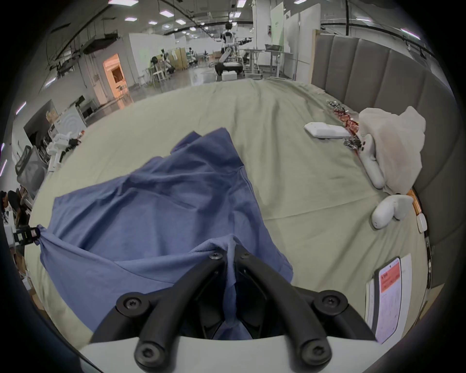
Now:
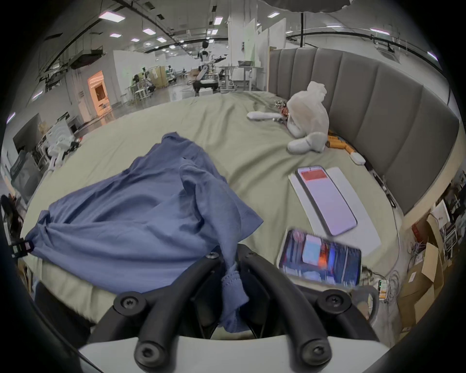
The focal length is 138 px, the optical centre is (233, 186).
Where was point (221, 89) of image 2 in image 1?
[246, 73]
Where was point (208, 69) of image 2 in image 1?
[231, 51]
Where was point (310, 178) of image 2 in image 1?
[386, 281]
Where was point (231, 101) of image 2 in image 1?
[272, 94]
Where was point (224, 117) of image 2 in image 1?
[269, 125]
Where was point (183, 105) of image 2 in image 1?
[204, 94]
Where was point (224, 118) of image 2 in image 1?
[269, 128]
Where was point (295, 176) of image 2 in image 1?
[373, 281]
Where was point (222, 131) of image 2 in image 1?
[272, 163]
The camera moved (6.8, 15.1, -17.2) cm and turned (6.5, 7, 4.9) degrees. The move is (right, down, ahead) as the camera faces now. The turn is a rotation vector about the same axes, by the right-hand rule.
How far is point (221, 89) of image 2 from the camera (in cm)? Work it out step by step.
Same point in image 1: (246, 73)
Lens distortion: too large to triangulate
Estimated depth ≈ 316.3 cm
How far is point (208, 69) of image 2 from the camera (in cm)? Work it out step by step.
Same point in image 1: (231, 51)
Lens distortion: too large to triangulate
Estimated depth ≈ 287.2 cm
